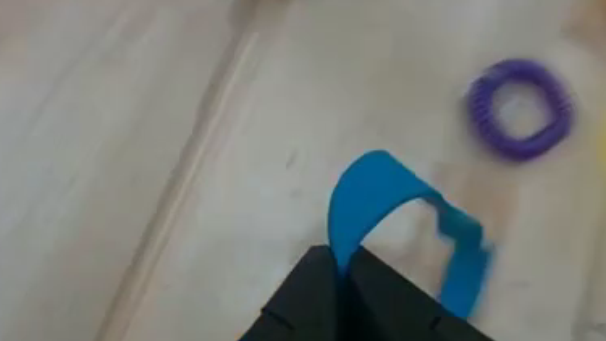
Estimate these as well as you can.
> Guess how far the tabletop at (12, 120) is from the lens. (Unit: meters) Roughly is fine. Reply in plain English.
0.20 m, roughly.
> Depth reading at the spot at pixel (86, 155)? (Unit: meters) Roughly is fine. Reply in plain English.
It's about 0.20 m away.
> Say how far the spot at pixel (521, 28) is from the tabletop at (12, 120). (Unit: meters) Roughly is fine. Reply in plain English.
I'd say 0.24 m.
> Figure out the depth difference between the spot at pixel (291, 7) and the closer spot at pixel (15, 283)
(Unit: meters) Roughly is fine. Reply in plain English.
Approximately 0.05 m.
